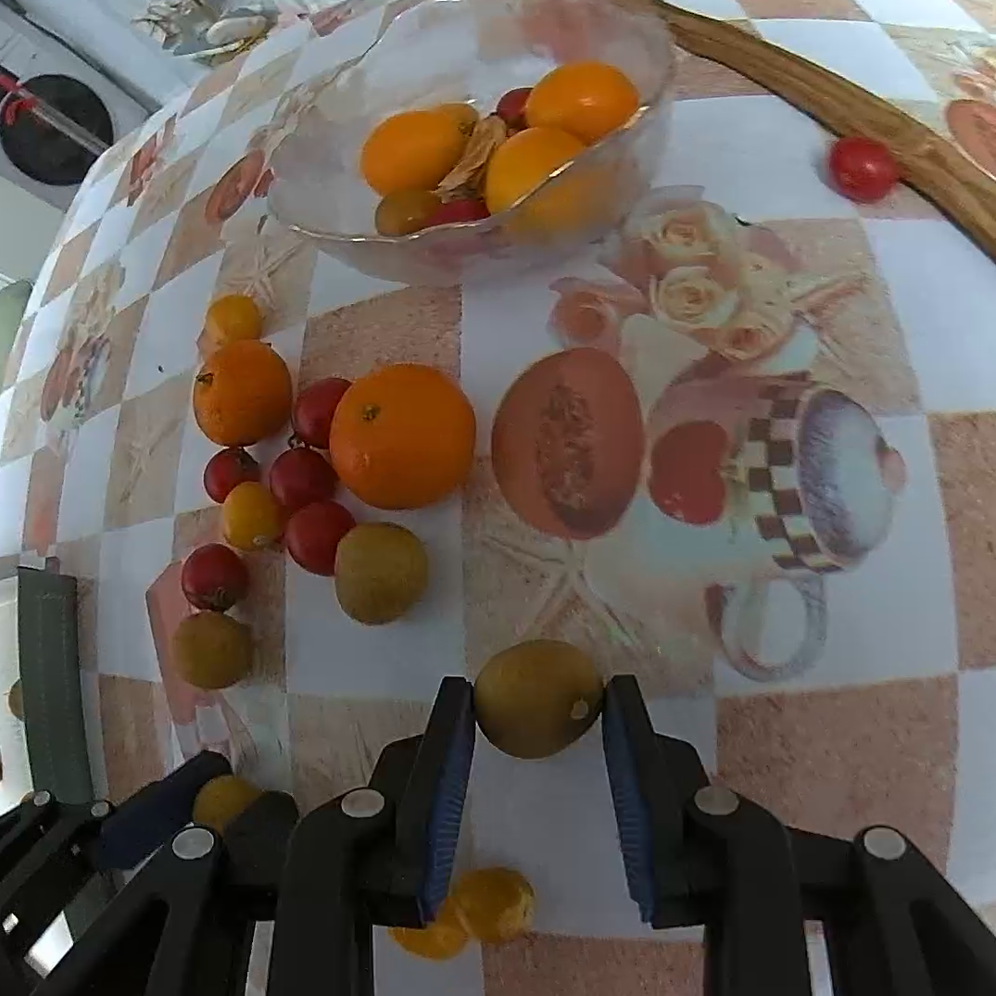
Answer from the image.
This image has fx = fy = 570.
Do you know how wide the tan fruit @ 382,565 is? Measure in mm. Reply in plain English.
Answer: My estimate is 24 millimetres.
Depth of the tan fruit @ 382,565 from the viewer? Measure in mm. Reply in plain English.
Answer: Estimated at 137 millimetres.
